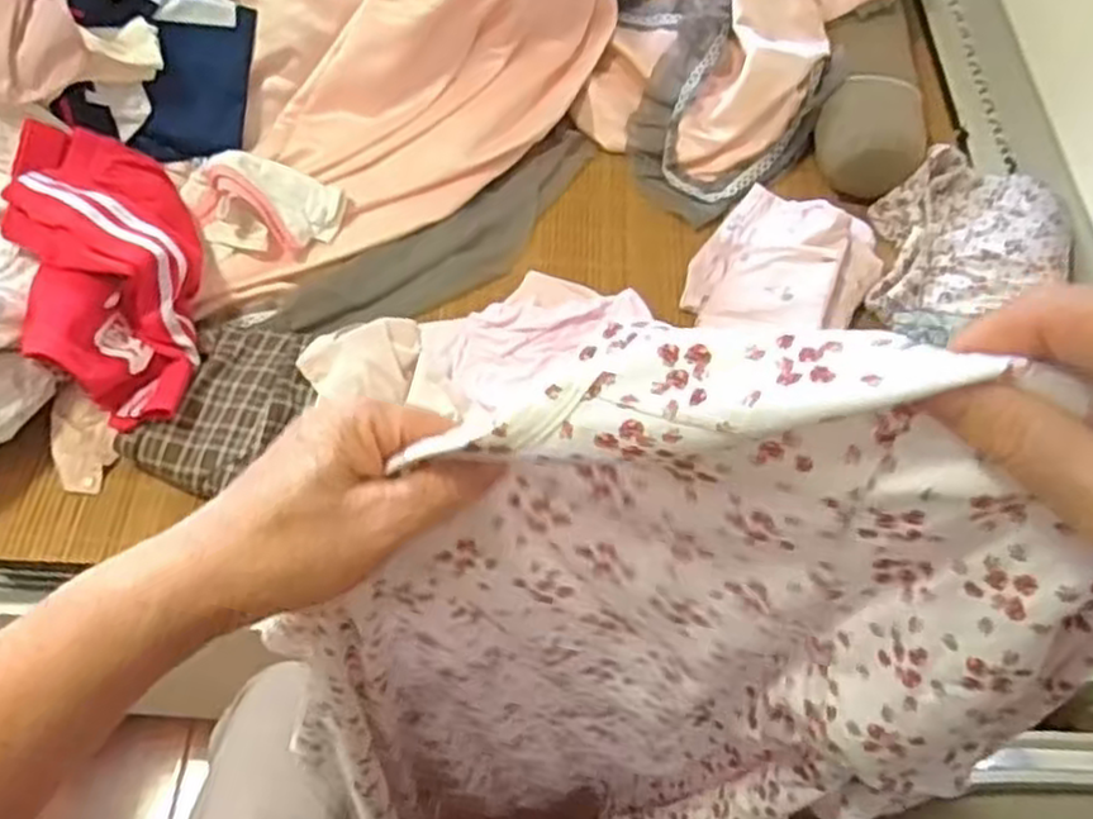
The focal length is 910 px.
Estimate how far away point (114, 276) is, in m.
0.740
